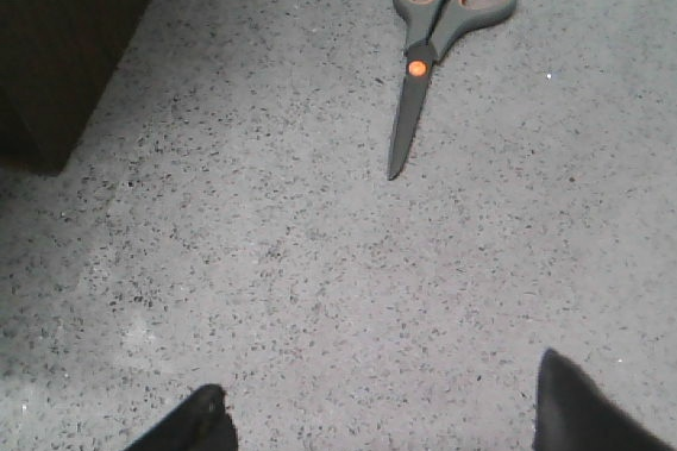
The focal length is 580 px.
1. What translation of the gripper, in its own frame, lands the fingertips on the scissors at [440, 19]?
right: 36mm, then up: 84mm, then forward: 313mm
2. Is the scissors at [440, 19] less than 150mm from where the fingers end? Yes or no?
no
